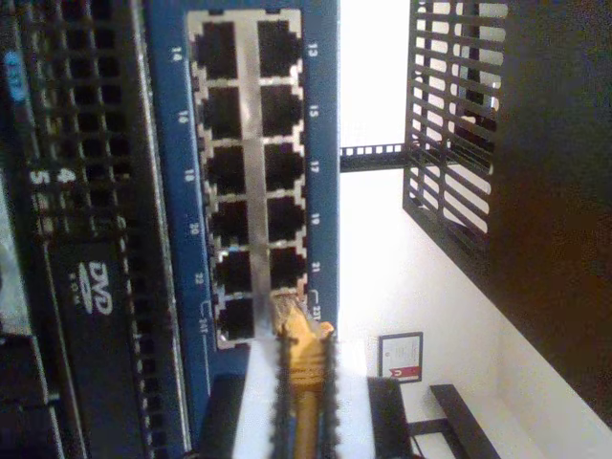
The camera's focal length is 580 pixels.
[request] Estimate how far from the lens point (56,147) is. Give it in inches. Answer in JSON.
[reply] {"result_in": 4.9}
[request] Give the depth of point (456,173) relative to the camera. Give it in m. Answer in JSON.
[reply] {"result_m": 0.455}
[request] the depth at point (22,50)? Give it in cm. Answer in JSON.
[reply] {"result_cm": 11.7}
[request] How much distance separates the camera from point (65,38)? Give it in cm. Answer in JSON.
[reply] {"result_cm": 12.0}
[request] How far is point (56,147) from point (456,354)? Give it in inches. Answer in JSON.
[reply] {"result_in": 78.7}
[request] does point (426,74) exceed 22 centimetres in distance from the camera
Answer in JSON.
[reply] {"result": true}
